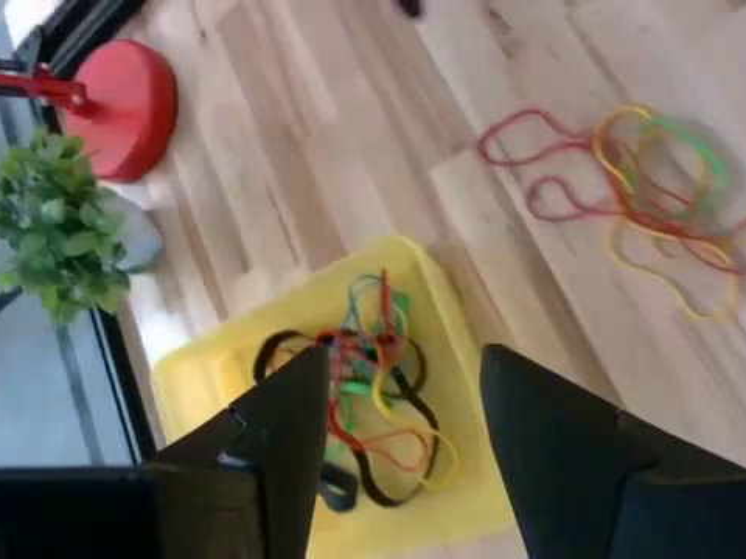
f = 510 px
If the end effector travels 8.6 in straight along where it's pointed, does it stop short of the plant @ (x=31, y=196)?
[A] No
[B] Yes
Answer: [B]
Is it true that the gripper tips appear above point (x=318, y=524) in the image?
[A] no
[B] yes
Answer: [B]
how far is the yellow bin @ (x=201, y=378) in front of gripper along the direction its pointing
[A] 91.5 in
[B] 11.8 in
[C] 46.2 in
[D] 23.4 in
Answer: [B]
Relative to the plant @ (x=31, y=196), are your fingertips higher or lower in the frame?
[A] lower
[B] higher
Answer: [A]
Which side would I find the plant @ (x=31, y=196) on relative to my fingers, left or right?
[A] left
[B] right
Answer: [A]
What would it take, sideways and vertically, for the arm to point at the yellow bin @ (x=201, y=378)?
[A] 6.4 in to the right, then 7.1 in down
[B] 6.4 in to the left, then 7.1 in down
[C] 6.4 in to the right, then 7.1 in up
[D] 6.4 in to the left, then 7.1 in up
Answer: [B]
